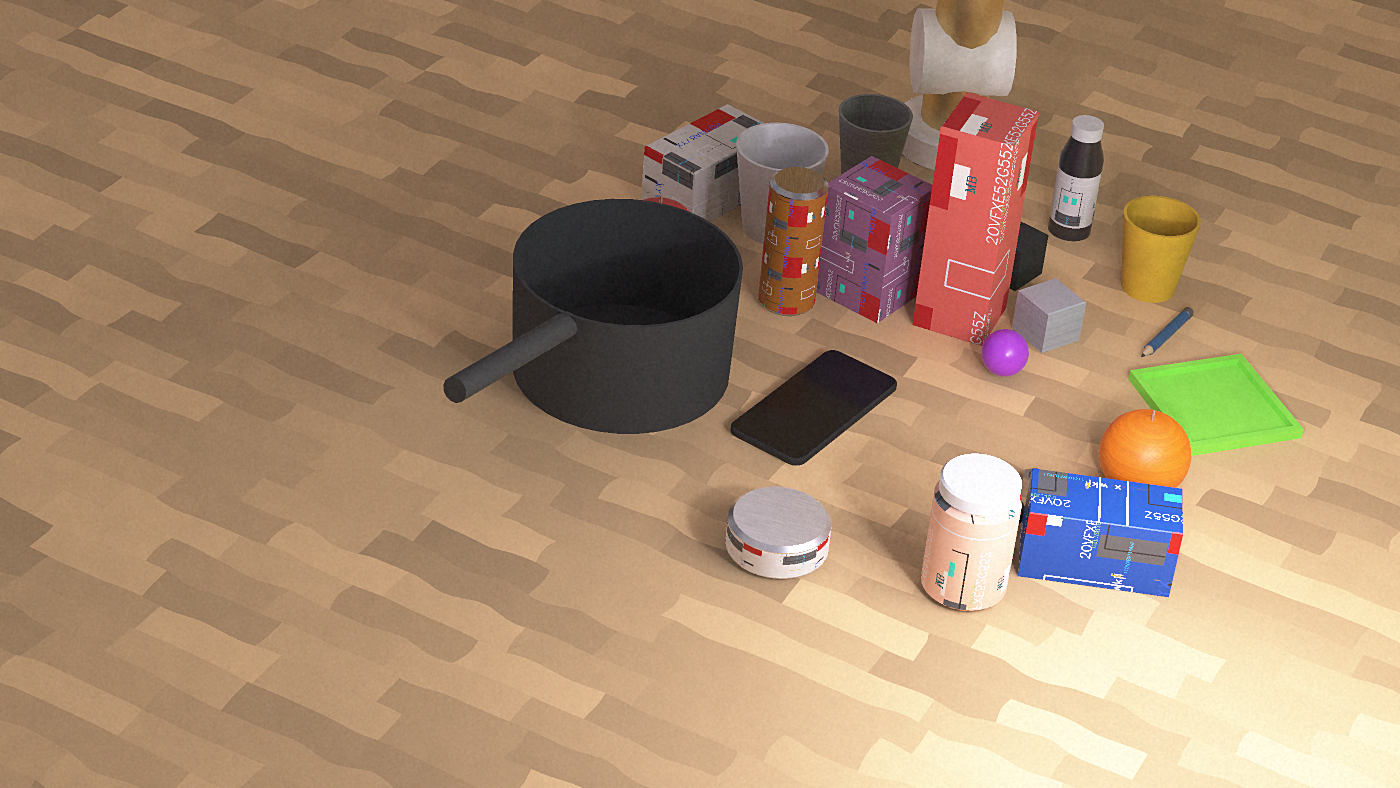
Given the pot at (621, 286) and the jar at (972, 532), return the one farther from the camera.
pot
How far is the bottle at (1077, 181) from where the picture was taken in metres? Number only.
2.60
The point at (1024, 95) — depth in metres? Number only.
2.86
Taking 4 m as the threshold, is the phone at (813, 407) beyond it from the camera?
No.
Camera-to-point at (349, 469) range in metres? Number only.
2.27
